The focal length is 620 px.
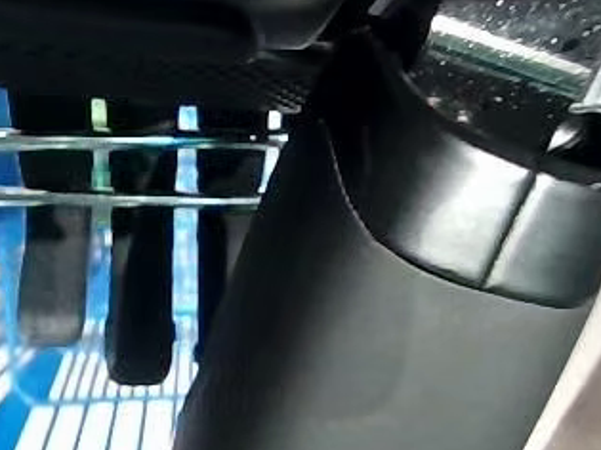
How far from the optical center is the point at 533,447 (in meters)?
0.95

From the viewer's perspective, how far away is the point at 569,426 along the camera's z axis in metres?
0.92

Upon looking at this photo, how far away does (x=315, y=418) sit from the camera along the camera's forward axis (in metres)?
0.07

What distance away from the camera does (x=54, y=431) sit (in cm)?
33.3

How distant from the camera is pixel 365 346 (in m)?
0.07
